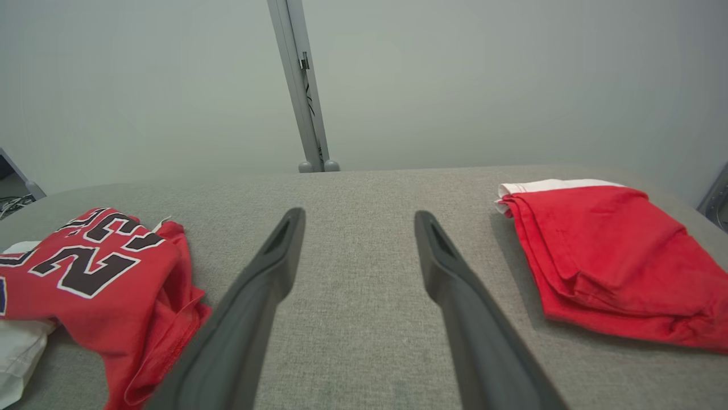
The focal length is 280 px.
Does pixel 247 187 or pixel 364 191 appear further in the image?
pixel 247 187

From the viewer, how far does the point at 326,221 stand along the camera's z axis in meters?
0.322

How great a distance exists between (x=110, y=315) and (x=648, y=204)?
448mm

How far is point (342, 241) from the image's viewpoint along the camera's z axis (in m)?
0.290

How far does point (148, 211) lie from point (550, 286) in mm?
480

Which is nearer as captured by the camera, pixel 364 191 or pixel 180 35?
pixel 364 191

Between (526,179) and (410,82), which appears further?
(410,82)

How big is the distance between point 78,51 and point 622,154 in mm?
1307

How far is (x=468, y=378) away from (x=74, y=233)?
329 mm

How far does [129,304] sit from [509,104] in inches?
27.19

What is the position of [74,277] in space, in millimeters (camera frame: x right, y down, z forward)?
(-209, 54, 192)

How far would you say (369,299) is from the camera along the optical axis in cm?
23.1

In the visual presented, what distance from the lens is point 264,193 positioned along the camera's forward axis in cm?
39.9

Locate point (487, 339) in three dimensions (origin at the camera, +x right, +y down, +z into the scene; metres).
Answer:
(0.028, 0.031, 0.062)

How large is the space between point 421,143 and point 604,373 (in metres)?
0.563

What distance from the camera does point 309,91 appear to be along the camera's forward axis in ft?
2.088

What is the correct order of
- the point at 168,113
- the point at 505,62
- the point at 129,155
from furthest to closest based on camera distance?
the point at 129,155, the point at 168,113, the point at 505,62

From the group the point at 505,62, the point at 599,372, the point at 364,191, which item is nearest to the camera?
the point at 599,372

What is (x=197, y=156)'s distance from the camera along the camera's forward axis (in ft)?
2.506

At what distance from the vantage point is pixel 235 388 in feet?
0.174

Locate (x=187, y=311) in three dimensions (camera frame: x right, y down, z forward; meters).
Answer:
(-0.128, 0.078, 0.199)

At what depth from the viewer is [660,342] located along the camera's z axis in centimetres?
16.9

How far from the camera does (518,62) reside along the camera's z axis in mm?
549
